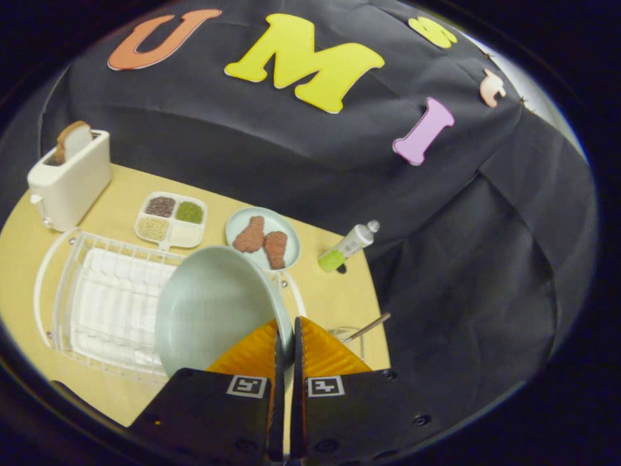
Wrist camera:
the plate at (212, 310) depth (from camera) (centimeters)	18.6
point (309, 122) observed depth (centimeters)	51.2
d(point (448, 179), the wooden table at (338, 298)) (centimeters)	73.8
the wooden table at (338, 298) range from camera (centimeters)	55.0
the spoon handle at (367, 328) camera depth (centimeters)	36.8
